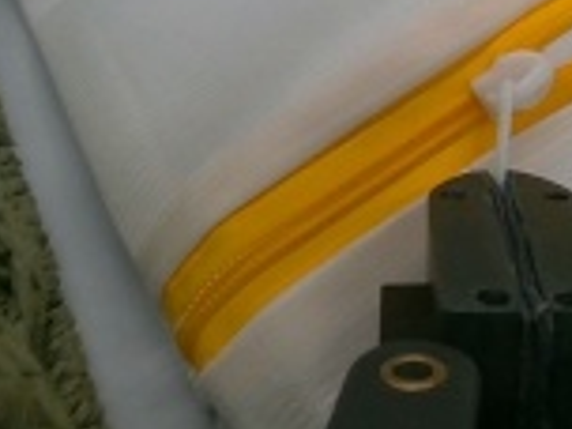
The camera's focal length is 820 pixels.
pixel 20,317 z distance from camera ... 0.10 metres
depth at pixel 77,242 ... 0.12 metres
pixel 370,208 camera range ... 0.11 metres
